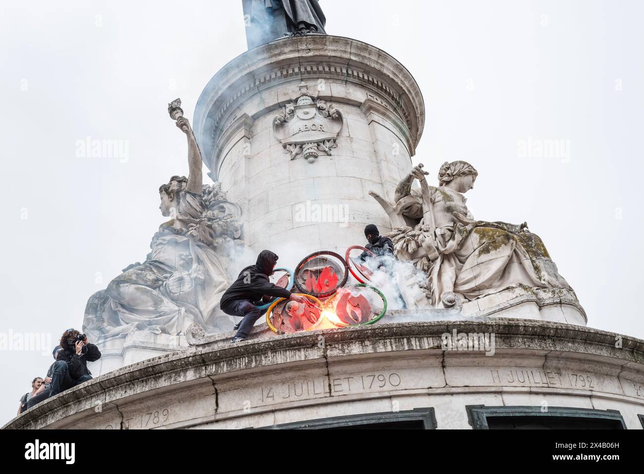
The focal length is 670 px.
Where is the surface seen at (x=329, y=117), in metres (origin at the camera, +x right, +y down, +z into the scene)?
(0.18, -2.84, 15.87)

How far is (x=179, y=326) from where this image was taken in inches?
459

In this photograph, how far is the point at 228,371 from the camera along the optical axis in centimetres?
876

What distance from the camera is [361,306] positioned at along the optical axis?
1000 centimetres

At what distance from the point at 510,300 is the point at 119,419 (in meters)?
6.24

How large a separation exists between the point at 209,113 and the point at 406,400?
11.1 metres

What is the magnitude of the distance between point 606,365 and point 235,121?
10770 mm

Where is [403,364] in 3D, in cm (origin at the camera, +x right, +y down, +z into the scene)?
(108, 169, 886)

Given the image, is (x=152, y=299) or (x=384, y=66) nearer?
(x=152, y=299)

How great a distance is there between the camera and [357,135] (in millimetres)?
15828

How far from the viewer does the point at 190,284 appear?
482 inches

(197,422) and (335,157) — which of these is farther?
(335,157)

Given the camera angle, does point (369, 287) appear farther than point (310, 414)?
Yes

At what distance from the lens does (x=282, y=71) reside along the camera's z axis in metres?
16.8

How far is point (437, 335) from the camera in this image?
8.80 meters

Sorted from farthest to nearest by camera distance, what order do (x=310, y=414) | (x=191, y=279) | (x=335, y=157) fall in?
(x=335, y=157), (x=191, y=279), (x=310, y=414)

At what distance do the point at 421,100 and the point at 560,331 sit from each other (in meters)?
10.9

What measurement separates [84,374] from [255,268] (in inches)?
122

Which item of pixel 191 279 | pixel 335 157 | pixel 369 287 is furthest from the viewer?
pixel 335 157

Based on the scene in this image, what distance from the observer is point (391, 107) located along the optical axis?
17.6 meters

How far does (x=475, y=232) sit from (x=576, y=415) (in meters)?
4.18

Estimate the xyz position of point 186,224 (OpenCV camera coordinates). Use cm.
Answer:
(-275, -25, 1356)

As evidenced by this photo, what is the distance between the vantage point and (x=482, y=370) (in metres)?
8.96
